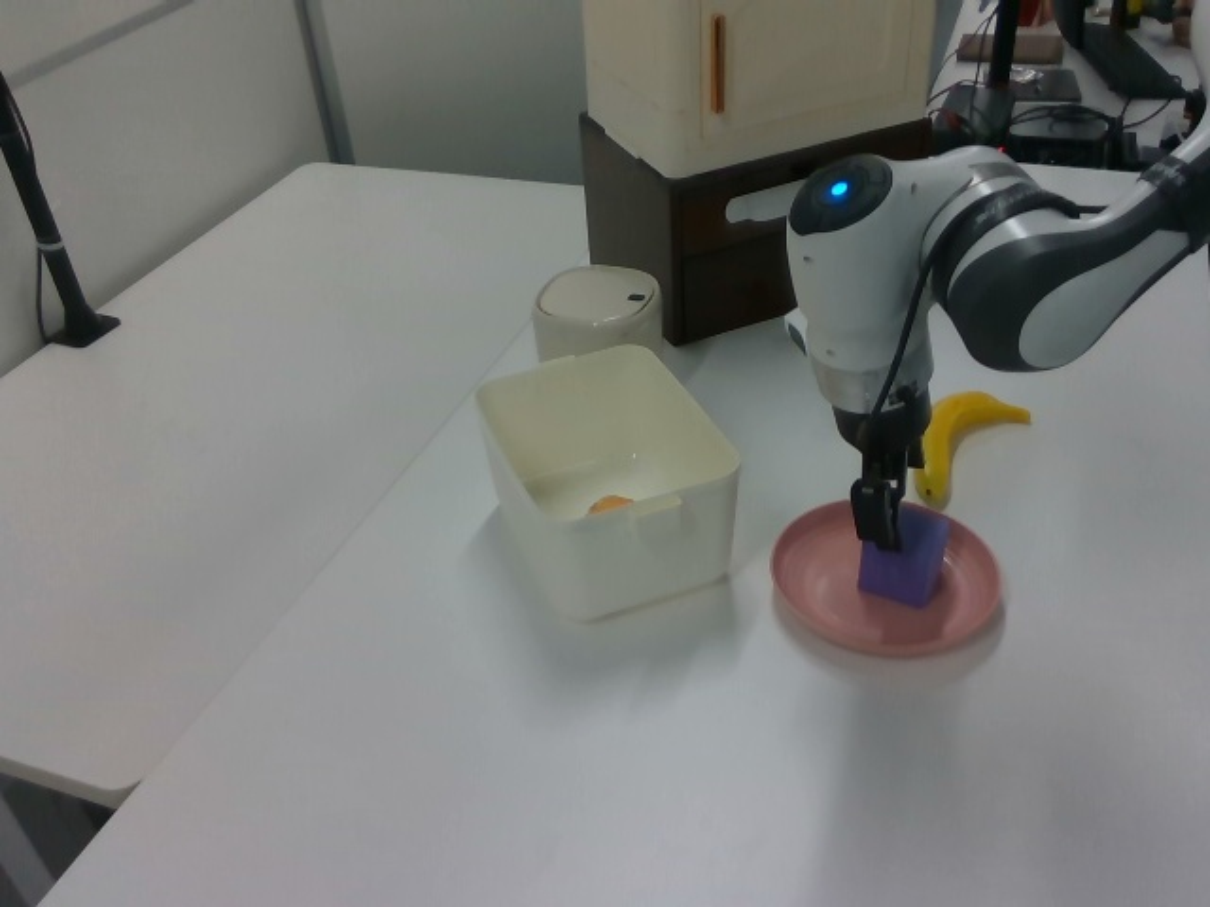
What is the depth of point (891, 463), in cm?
91.1
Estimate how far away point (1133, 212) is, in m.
0.70
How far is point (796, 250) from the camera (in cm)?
76.7
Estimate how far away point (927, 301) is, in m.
0.82
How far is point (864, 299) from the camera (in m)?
0.77
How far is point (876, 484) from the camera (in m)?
0.90
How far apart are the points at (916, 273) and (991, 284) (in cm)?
8.0
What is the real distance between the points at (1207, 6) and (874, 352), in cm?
29.6
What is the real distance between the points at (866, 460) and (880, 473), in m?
0.01
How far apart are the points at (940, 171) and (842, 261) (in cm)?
9.3
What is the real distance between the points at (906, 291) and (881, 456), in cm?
16.3
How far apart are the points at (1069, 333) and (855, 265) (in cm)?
13.8
